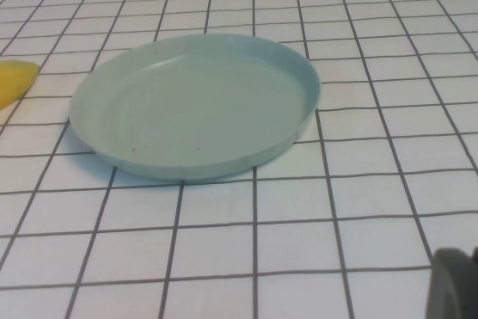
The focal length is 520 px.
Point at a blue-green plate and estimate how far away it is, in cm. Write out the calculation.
Location: (193, 103)
Edges: (72, 128), (319, 87)
Apparent size = √((319 - 72)² + (128 - 87)²) = 250 px
Real size ≈ 19.2 cm
Depth = focal length × real size / apparent size = 520 × 19.2 / 250 = 39.9 cm
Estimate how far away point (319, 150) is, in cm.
38.3
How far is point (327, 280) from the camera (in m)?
0.29
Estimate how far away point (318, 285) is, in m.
0.29
